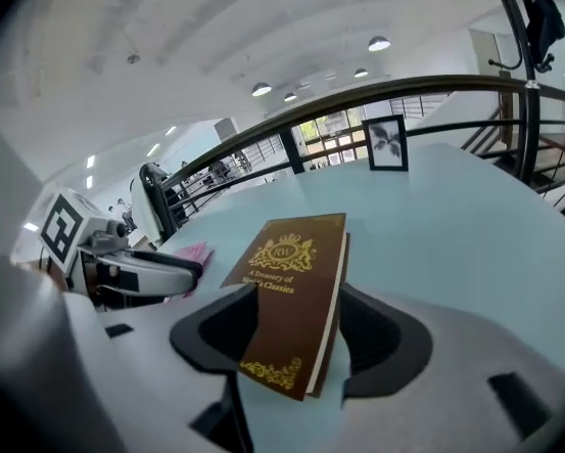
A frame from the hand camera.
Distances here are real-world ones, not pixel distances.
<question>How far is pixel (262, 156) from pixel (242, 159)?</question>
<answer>around 0.87 m</answer>
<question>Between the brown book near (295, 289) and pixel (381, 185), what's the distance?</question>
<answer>around 0.32 m</answer>
